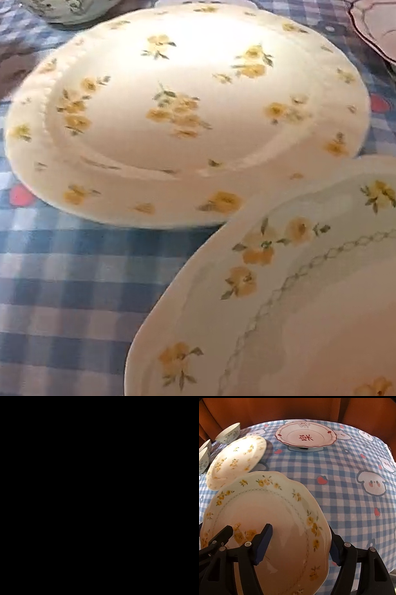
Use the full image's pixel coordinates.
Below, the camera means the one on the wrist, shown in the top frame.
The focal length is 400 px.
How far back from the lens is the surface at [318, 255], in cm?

~12.7 cm

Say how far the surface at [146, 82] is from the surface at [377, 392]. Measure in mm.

~226 mm

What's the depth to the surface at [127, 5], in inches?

~14.4 in

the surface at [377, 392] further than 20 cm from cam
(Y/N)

N

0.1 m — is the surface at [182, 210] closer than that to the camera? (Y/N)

N

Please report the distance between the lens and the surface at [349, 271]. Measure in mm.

~127 mm

